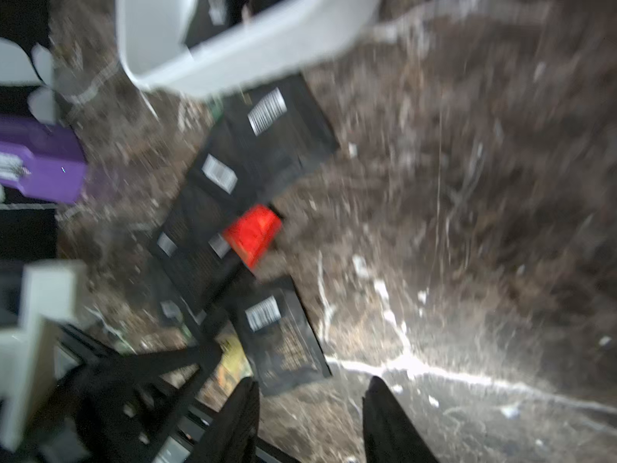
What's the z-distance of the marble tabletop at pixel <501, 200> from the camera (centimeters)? The camera is 15.5 cm from the marble tabletop at pixel <501, 200>.
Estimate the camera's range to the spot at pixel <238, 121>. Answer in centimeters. It's roughly 24.1 cm from the lens.
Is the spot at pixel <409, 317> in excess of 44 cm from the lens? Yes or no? no
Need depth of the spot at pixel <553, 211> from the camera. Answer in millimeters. Roughly 143 mm from the viewpoint.
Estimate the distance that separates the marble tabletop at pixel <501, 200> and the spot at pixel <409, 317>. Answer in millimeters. About 90 mm.
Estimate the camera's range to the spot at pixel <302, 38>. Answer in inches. The depth is 6.6 in.
